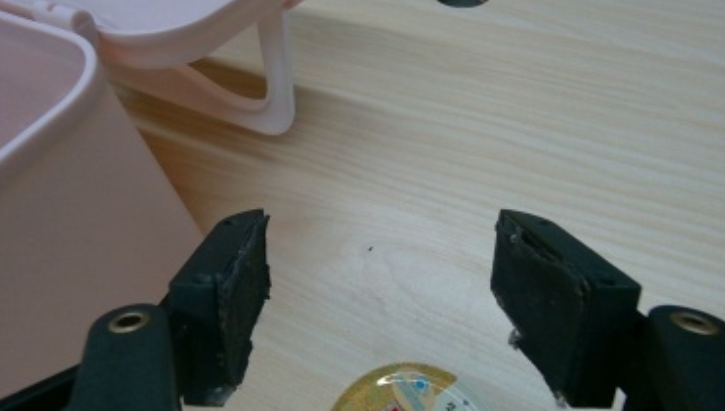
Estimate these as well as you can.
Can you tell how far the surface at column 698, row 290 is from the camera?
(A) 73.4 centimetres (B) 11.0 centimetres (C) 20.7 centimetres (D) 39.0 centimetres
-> C
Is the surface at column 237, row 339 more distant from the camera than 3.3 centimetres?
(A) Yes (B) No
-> A
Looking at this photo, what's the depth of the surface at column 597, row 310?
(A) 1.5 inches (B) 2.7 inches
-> B
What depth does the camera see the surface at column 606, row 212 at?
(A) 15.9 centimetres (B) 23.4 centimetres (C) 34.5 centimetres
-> B
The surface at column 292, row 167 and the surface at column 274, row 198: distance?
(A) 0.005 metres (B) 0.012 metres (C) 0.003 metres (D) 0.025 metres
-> D
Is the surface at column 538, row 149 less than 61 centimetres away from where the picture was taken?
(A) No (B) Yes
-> B
